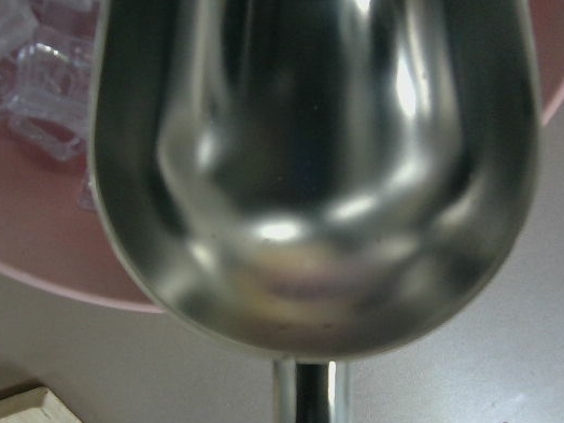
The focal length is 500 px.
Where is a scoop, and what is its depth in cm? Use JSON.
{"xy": [314, 165], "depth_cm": 12.3}
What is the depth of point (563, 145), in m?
0.257
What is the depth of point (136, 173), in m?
0.118
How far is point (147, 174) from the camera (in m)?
0.119
